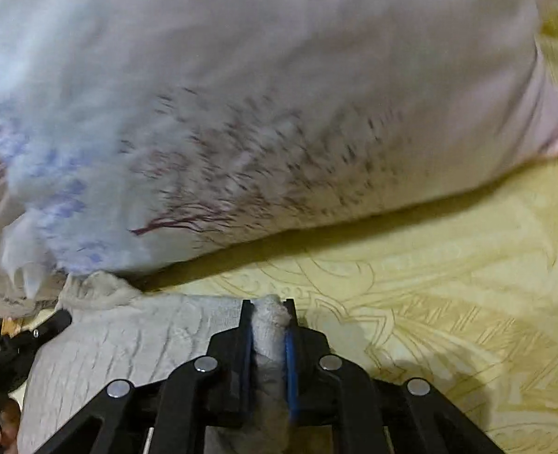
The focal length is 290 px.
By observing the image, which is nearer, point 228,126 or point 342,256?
point 228,126

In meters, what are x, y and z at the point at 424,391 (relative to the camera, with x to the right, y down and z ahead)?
(0.040, 0.044, 0.060)

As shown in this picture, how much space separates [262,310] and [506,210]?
13.0cm

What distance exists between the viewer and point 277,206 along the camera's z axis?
12.2cm

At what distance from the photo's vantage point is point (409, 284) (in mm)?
120

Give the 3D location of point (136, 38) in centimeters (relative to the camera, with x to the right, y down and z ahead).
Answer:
(-4.8, -6.5, 7.2)

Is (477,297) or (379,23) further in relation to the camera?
(477,297)

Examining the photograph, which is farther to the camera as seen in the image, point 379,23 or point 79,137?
point 79,137

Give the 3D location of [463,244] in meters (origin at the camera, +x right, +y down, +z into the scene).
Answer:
(0.089, 0.008, 0.116)

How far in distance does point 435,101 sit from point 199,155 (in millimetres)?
89

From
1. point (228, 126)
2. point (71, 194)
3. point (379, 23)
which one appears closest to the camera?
point (379, 23)

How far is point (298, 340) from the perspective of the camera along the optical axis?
88 mm

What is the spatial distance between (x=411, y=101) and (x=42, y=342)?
0.299m

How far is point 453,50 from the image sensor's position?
0.068 m

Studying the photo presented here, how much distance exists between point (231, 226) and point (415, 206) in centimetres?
9.6

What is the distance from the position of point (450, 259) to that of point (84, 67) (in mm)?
178

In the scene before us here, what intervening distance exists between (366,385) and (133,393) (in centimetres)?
6.3

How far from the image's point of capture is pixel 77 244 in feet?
0.532

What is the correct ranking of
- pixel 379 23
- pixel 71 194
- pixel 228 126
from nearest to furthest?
1. pixel 379 23
2. pixel 228 126
3. pixel 71 194

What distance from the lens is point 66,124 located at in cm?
9.7

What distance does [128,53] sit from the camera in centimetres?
7.6

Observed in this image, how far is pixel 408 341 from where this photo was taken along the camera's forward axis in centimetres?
10.7

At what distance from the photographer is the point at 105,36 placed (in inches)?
2.81
